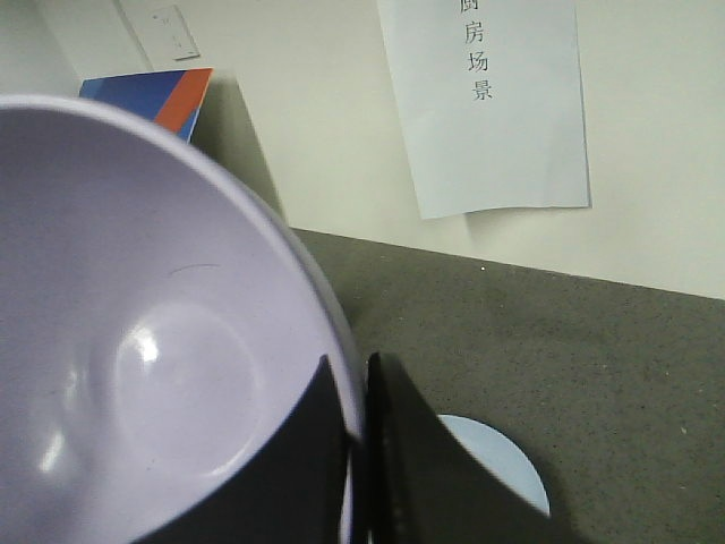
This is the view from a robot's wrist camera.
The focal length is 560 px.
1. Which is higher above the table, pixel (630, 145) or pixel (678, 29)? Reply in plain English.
Pixel (678, 29) is higher.
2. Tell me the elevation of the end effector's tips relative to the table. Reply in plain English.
The tips are 0.400 metres up.
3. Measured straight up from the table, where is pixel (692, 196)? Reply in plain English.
Its height is 0.133 metres.
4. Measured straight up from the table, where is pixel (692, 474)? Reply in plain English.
It's 0.000 metres up.
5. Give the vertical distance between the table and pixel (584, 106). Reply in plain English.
It's 0.239 metres up.
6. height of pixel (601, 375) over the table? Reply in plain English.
It's 0.000 metres up.
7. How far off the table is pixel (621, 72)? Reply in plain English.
Its height is 0.272 metres.
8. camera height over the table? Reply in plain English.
It's 0.485 metres up.
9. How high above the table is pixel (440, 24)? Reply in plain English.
Its height is 0.355 metres.
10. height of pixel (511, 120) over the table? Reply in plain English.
It's 0.235 metres up.
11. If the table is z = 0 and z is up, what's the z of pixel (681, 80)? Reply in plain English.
Its height is 0.260 metres.
